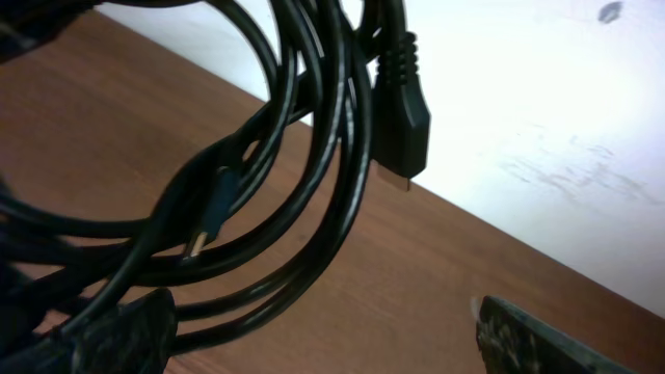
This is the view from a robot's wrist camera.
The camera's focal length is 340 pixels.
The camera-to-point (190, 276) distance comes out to 3.6 inches.
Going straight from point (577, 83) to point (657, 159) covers 5.9 inches.
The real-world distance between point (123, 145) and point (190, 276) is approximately 17.7 inches.
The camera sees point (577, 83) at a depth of 15.4 inches.
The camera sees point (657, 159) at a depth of 16.4 inches.
